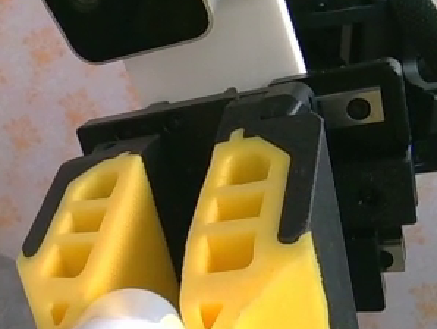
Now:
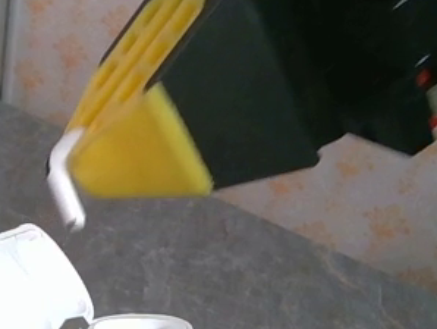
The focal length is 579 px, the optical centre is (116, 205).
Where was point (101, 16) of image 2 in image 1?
[4, 124]
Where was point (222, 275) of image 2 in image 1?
out of view
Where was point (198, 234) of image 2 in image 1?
out of view
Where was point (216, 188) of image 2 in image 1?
moved
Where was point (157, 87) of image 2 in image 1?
moved
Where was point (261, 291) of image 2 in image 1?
out of view
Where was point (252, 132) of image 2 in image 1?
moved
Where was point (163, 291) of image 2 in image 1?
out of view
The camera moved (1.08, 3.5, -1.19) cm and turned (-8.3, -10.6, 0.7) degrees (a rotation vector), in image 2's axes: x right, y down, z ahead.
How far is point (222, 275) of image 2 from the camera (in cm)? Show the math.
In image 1: out of view, so can't triangulate
Estimated depth ~ 63.6 cm
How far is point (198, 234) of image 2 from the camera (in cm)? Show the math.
In image 1: out of view, so can't triangulate
Estimated depth ~ 69.5 cm
